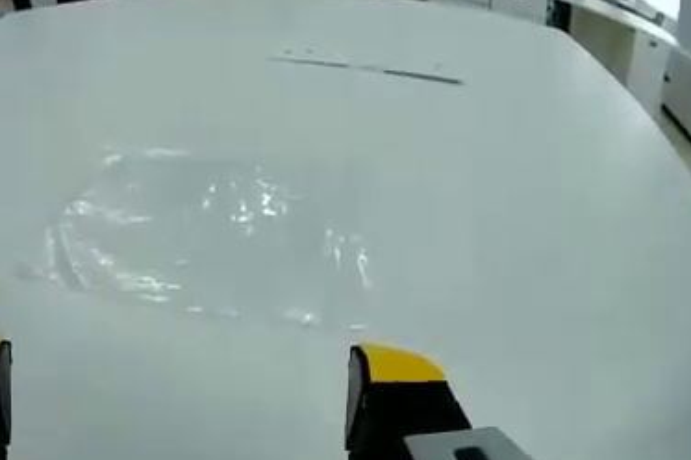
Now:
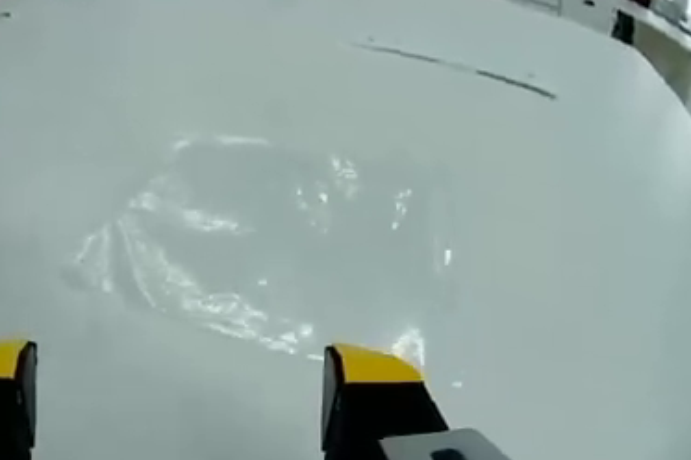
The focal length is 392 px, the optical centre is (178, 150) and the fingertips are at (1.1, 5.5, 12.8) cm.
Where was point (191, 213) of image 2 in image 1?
[120, 213]
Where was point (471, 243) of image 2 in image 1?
[394, 230]
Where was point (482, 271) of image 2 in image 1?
[407, 254]
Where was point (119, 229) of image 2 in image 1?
[59, 229]
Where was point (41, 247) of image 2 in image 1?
out of view
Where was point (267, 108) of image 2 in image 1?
[192, 123]
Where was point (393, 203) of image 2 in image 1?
[315, 198]
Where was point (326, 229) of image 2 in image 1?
[246, 220]
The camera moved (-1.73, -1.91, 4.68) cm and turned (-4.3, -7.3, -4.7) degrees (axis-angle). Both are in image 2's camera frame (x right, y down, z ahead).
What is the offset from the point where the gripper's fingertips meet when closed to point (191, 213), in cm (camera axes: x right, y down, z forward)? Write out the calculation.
In image 1: (120, 213)
Lens distortion: small
With the camera's turn undone = (120, 213) rotated by (4.3, 7.3, 4.7) degrees = (167, 180)
Parallax in y = 180 - 213 = -33 px
Pixels from centre = 180 - 150 = 30 px
Depth = (focal length * move down - pixels from centre * move ahead) / parallax = (392 * (-1.91) - 30 * 4.68) / (-33) = (-748.72 - 140.4) / (-33) = -889.12 / (-33) = 26.9 cm
Right of the camera = (x - centre x) * depth / focal length = (191 - 178) * 26.9 / 392 = 0.9 cm
Down from the camera = (y - centre y) * depth / focal length = (213 - 150) * 26.9 / 392 = 4.3 cm
Offset = (right, down, depth) - fingertips = (0.9, 4.3, 26.9) - (1.1, 5.5, 12.8) = (-0.2, -1.2, 14.1) cm
Would closing now pinch that exact spot? no
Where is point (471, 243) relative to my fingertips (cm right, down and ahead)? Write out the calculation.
In image 1: (394, 230)
Lens distortion: too large to triangulate
Depth: about 19.7 cm
Right of the camera: about 19.1 cm
Down from the camera: about 6.1 cm
Offset = (right, down, depth) - fingertips = (19.1, 6.1, 19.7) - (1.1, 5.5, 12.8) = (18.0, 0.6, 6.9) cm
Would closing now pinch that exact spot? no
